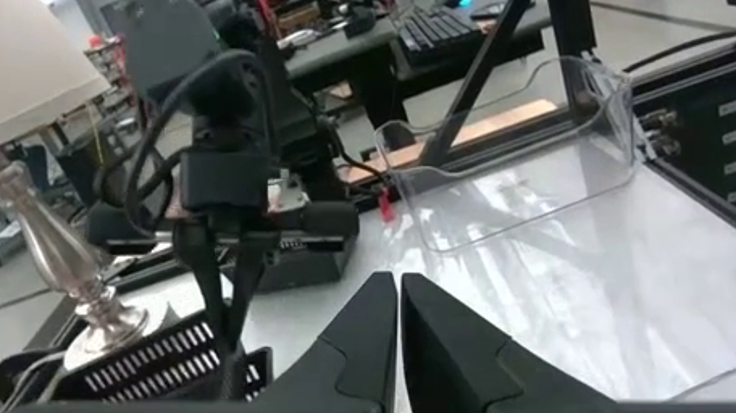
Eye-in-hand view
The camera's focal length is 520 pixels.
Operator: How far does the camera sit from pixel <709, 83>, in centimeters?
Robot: 66.4 cm, roughly.
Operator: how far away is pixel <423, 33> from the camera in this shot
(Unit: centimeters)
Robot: 116.6 cm from the camera.
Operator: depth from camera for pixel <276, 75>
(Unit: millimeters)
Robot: Estimated at 632 mm.
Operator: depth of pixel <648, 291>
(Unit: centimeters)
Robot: Around 41.3 cm.
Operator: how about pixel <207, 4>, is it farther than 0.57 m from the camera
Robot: No.
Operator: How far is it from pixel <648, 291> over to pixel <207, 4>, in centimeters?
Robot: Close to 42.0 cm.
